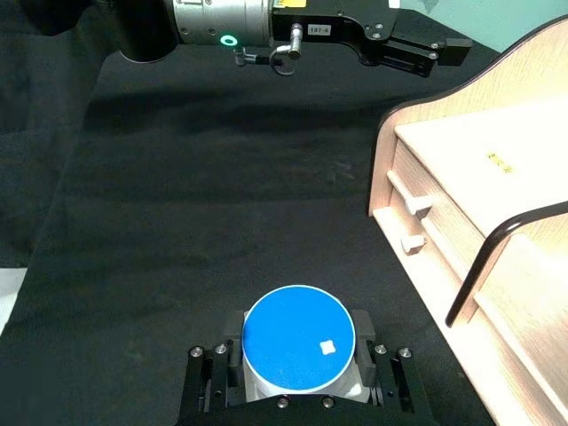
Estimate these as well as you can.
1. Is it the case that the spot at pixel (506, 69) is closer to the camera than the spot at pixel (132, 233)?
yes
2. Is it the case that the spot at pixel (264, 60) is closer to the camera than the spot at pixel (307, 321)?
no
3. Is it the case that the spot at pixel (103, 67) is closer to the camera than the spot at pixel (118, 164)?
no
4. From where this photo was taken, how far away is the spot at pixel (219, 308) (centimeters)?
24.1 cm
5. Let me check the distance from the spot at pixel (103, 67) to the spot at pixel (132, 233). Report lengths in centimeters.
40.7 cm
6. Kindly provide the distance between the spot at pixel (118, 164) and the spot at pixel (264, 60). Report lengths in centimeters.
18.8 cm
